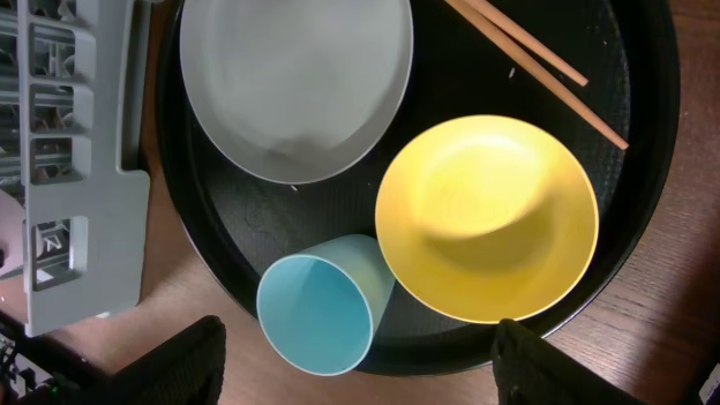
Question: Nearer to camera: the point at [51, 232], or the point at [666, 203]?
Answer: The point at [666, 203]

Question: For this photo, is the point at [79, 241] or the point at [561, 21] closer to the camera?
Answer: The point at [561, 21]

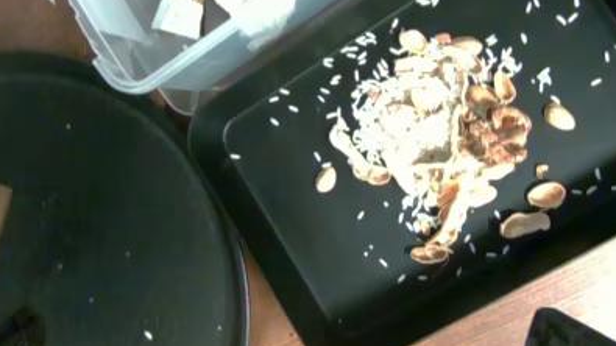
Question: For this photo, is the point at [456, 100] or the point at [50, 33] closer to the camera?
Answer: The point at [456, 100]

